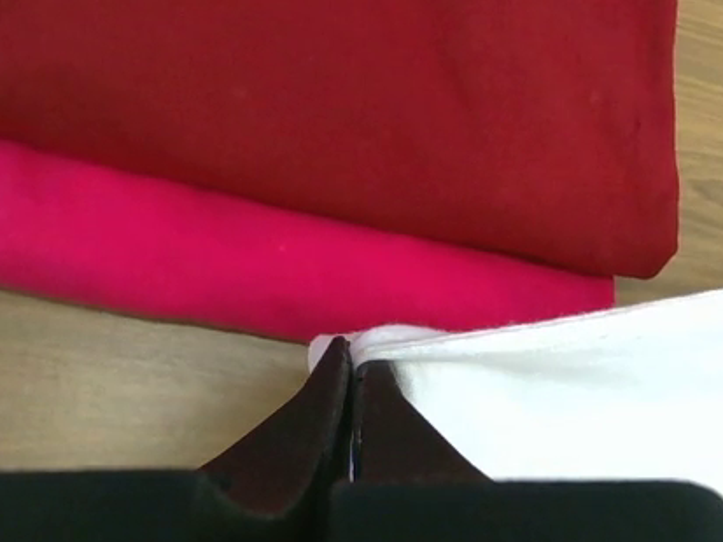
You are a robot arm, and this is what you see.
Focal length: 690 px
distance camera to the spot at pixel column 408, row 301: 247 millimetres
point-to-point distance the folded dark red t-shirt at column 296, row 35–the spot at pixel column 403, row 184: 62 millimetres
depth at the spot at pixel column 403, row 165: 238 millimetres
